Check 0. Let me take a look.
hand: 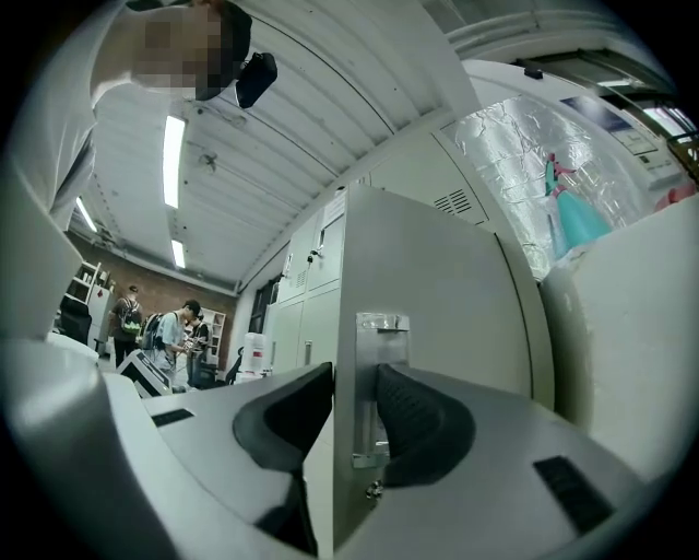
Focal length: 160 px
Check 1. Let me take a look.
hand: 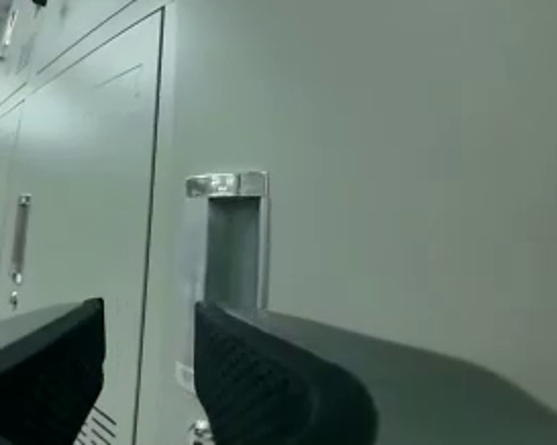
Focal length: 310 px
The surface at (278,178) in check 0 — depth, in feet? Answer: 5.7 ft.
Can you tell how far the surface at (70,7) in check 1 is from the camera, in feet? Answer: 0.9 ft.
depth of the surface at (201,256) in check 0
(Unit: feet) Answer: 10.6 ft.
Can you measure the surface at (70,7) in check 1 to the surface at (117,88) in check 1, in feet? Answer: 0.7 ft.
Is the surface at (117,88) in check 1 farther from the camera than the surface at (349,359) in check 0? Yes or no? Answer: Yes.
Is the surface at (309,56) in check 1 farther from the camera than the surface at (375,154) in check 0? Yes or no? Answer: No.
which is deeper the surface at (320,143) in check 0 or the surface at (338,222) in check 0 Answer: The surface at (320,143) in check 0.
